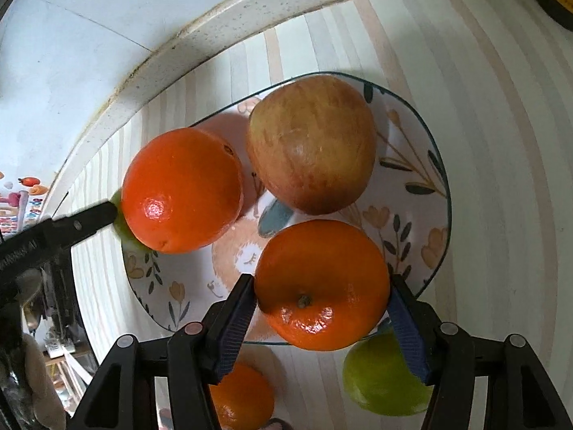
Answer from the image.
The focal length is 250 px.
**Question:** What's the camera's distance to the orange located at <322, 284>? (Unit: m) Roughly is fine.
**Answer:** It's about 0.09 metres away.

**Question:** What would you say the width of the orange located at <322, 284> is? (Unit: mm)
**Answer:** 55 millimetres or so.

